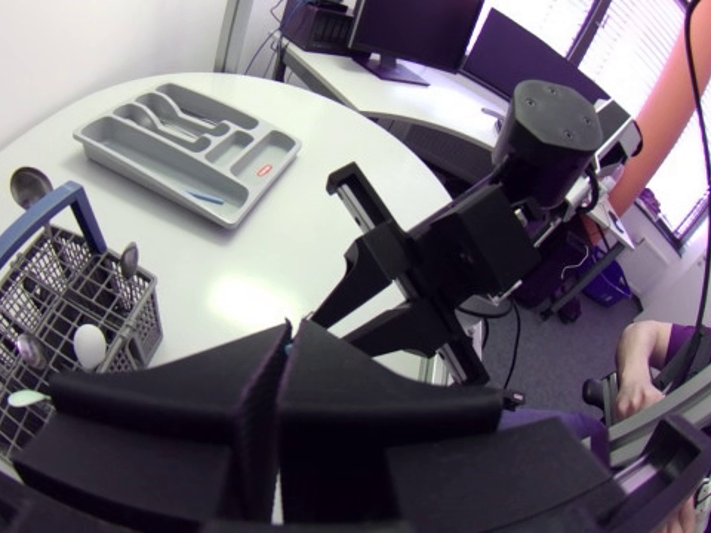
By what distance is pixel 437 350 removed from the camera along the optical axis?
0.617ft

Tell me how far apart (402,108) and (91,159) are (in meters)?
0.965

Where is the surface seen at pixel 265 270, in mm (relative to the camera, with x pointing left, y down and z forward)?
(125, 6, 459)

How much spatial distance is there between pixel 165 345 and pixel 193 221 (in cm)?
20.4

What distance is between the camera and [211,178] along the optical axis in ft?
1.619

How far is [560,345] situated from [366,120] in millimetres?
1810

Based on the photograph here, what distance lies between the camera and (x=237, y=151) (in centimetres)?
57.3

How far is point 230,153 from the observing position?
565 millimetres

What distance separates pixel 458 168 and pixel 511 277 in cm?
240.8

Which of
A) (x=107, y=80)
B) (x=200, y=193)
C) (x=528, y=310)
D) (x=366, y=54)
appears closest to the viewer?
(x=200, y=193)

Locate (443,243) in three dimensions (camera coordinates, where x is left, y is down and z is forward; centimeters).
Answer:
(-4.8, -1.2, 17.7)

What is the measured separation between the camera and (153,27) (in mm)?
643

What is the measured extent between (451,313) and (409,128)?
7.388 ft

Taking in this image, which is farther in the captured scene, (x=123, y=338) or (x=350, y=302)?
(x=123, y=338)

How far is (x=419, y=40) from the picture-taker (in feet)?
3.784

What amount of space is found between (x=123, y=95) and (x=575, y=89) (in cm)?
194.7

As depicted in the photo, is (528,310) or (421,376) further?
(528,310)

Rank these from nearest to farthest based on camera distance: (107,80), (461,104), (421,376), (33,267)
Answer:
(33,267), (421,376), (107,80), (461,104)

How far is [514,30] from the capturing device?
3.940 feet

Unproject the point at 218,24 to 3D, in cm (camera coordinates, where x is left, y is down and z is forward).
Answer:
(48.4, -90.8, 93.8)

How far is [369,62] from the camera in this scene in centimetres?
127.2

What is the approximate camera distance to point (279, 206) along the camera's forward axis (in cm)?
54.6

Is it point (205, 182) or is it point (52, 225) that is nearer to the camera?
point (52, 225)
